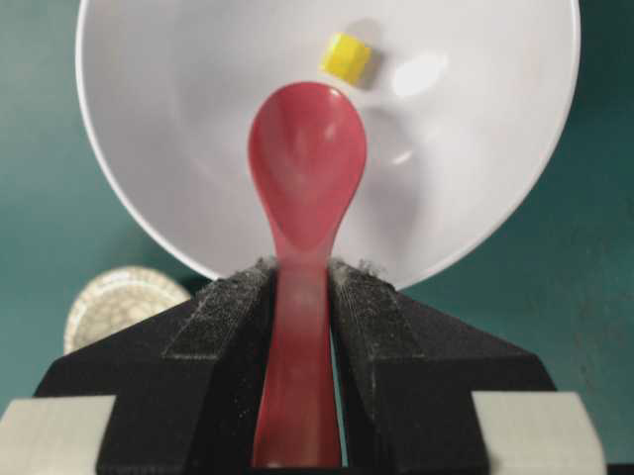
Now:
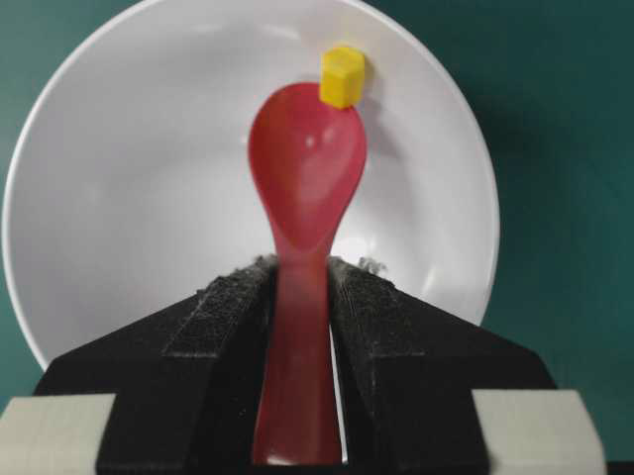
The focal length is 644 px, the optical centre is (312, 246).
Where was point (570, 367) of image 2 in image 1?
on the gripper
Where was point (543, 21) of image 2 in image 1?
out of view
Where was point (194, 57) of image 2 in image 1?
out of view
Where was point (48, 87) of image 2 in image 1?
out of view
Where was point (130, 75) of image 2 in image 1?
out of view
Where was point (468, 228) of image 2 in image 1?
[547, 48]
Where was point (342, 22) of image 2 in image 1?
out of view
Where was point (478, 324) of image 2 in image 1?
on the gripper
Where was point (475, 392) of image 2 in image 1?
on the gripper
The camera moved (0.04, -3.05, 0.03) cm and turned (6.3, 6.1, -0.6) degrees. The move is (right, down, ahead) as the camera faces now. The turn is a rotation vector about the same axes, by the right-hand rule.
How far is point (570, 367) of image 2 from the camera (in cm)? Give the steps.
Same point in image 1: it moves with the camera, so can't triangulate
Depth ≈ 8.2 cm
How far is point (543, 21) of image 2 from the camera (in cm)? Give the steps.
Same point in image 1: out of view, so can't triangulate
Depth ≈ 25.4 cm
